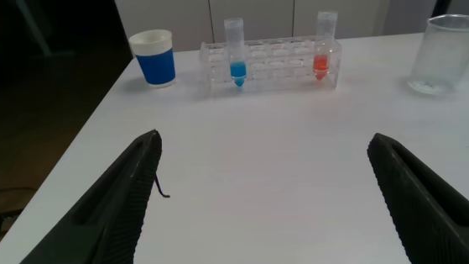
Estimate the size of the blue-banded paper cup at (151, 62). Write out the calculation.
Actual span: about 10.5 cm
Edge pixels: (149, 31), (154, 87)
Span in the image = sqrt((154 - 149)^2 + (87 - 31)^2) = 56 px
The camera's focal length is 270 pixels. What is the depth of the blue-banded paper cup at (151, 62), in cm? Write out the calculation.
Depth = focal length * actual span / span in the image = 270 * 10.5 / 56 = 50.6 cm
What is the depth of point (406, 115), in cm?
40.6
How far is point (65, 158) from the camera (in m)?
0.387
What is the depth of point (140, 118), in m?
0.453
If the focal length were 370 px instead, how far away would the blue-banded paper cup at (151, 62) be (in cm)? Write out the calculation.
Depth = focal length * actual span / span in the image = 370 * 10.5 / 56 = 69.4 cm
